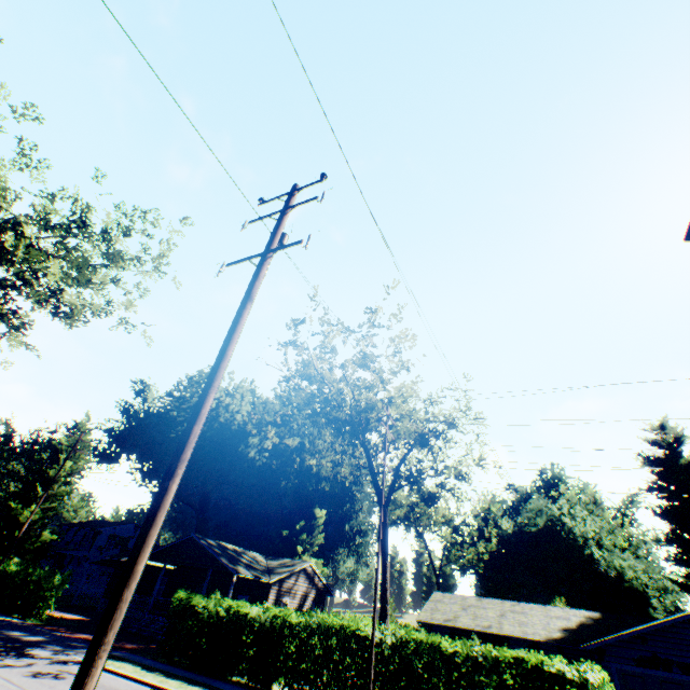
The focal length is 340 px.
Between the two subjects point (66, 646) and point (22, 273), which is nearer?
point (22, 273)

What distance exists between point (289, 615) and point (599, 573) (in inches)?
1972

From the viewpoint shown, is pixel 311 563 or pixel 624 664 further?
pixel 311 563

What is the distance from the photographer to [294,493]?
5409 cm

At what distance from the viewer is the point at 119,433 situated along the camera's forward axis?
203ft

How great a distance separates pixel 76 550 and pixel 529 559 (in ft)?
214

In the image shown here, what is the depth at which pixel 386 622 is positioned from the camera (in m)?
24.8

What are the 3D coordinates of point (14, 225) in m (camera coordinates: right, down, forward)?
(-14.43, -5.20, 15.07)

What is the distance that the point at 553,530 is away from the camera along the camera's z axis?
47406mm

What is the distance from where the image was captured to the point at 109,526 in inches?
2068

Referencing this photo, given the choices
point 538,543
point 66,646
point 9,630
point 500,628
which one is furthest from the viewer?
point 538,543

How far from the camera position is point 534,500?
5116 centimetres

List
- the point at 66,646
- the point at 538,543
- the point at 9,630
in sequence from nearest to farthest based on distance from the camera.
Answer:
the point at 66,646, the point at 9,630, the point at 538,543

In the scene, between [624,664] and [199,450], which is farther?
[199,450]

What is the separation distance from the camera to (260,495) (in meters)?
49.3

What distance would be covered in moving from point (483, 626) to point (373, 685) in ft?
47.7

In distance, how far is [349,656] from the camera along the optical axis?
14.4 m

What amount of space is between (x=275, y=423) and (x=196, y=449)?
13.3 meters

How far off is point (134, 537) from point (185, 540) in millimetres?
36967

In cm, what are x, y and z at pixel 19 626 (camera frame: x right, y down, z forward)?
(-1881, 1632, 1997)

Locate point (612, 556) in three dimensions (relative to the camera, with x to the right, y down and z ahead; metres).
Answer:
(34.07, 26.94, 43.88)

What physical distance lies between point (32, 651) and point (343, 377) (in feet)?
85.9

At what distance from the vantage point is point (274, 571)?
99.7 ft
